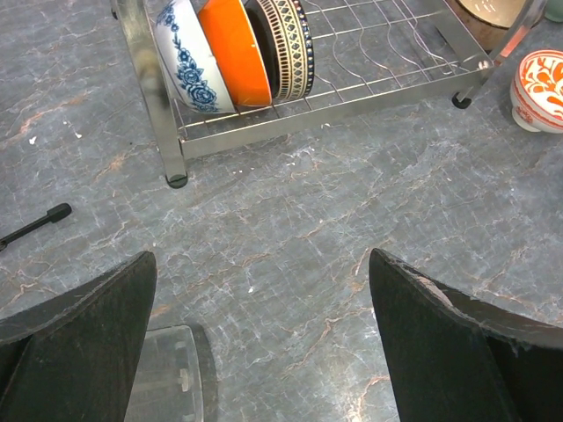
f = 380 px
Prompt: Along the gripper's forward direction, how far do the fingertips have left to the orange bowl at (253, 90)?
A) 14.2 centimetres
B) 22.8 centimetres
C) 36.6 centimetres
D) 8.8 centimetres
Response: B

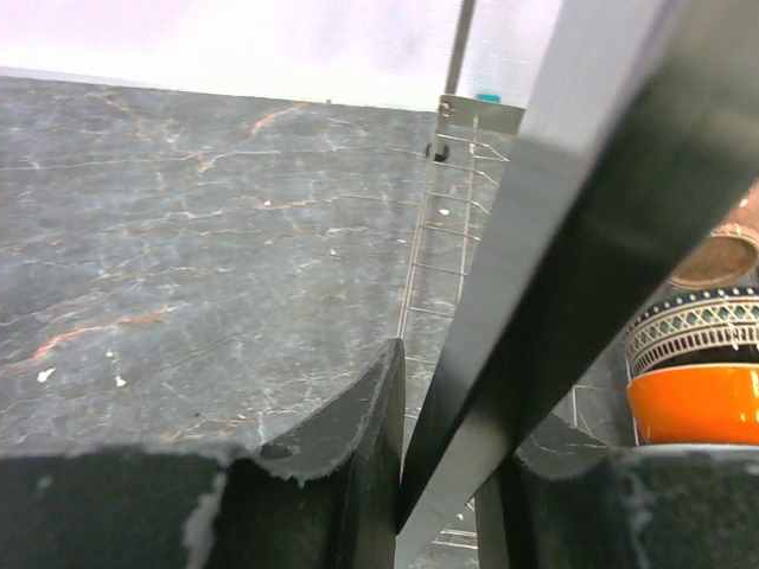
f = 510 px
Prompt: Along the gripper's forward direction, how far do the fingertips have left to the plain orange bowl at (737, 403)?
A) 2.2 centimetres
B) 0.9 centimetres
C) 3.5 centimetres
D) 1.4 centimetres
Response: C

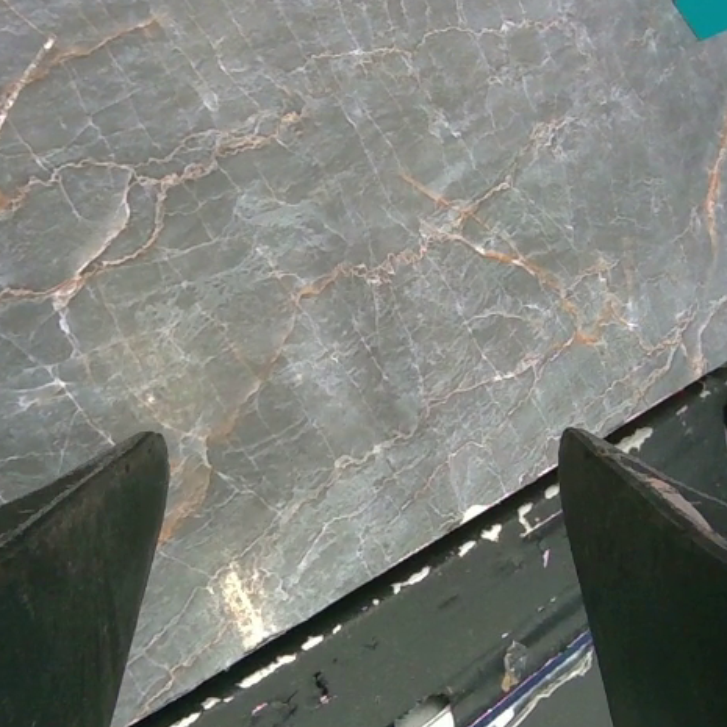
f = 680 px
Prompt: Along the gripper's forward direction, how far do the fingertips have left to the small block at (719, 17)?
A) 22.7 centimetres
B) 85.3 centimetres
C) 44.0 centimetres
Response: A

